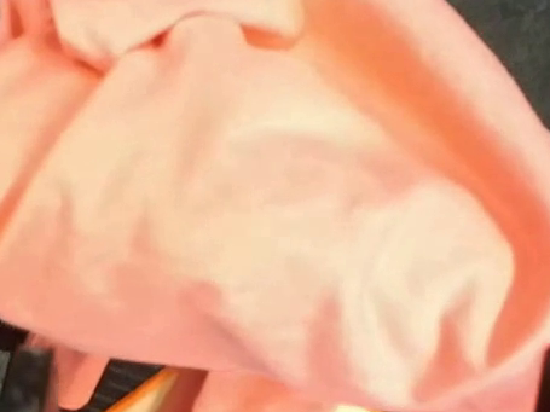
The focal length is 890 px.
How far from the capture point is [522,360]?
0.272 meters

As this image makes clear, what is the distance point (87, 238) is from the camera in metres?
0.244

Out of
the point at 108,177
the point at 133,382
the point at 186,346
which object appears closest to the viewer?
the point at 108,177

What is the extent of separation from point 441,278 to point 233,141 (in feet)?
0.242

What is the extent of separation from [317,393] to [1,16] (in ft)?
0.522

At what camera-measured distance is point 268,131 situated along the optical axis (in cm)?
26.5

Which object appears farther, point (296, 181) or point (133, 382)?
point (133, 382)

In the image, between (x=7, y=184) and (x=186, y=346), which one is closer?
(x=7, y=184)

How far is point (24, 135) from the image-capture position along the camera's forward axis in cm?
24.4

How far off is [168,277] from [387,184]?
0.072 m

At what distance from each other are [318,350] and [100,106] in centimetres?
10.0

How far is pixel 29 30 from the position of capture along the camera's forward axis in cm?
26.5

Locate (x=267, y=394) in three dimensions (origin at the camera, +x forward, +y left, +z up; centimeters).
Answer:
(51.0, 0.4, -10.8)

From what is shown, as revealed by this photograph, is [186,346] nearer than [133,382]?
Yes

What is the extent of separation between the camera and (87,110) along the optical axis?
242 millimetres

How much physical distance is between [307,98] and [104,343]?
0.324ft

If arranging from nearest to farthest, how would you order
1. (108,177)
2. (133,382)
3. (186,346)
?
(108,177), (186,346), (133,382)

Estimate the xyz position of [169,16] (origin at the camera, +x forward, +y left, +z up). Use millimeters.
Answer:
(264, 31, 56)

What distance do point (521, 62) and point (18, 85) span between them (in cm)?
73.5

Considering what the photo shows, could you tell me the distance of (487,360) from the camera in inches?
10.86

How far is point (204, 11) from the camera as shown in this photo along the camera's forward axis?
0.273 m

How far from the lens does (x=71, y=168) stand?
239 millimetres

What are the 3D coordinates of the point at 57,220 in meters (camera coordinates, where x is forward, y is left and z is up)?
(0.241, 0.060, -0.004)
